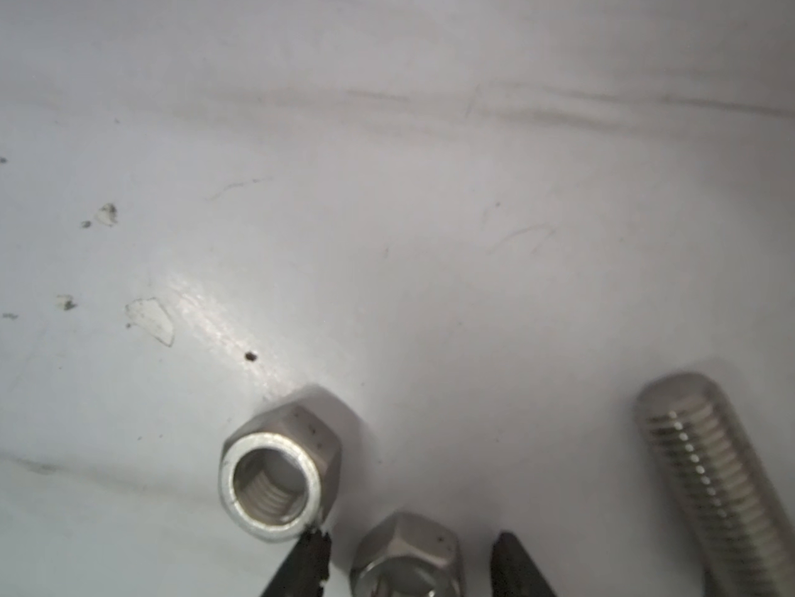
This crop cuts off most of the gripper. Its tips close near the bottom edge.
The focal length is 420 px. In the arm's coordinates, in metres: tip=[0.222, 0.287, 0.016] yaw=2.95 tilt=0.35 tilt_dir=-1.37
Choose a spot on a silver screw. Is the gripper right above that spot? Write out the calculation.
Silver screw: at (730, 515)
Spot straight below the gripper: (399, 560)
Error right in the picture ≈ 0.060 m
Error up in the picture ≈ 0.021 m
Picture right, in the arm's axes = (cos(yaw), sin(yaw)) = (cos(2.95), sin(2.95)) = (-0.982, 0.190)
Picture up, in the arm's axes = (-sin(yaw), cos(yaw)) = (-0.190, -0.982)
Move = error right · picture right + error up · picture up = 0.060 · (-0.982, 0.190) + 0.021 · (-0.190, -0.982) = (-0.063, -0.009) m
Goal = tip + move = (0.222, 0.287) + (-0.063, -0.009) = (0.159, 0.278) m
Distance to move = √((-0.063)² + (-0.009)²) = 0.064 m
Lined up (within 0.02 m)? 0.064 ≥ 0.02, so no
